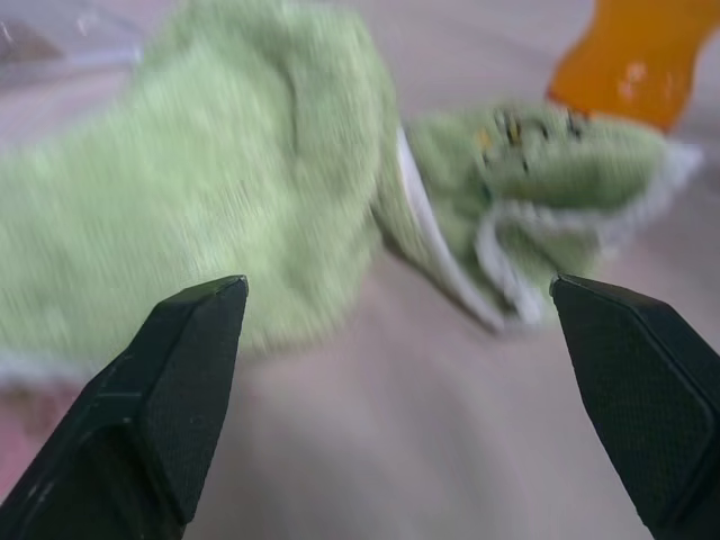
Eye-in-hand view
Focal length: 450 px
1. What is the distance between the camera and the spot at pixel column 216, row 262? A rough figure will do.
~150 millimetres
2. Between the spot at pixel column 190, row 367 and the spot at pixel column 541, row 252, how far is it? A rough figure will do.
~145 millimetres
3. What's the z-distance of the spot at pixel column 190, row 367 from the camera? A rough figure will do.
~72 millimetres
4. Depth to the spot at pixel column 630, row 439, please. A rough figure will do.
~73 millimetres
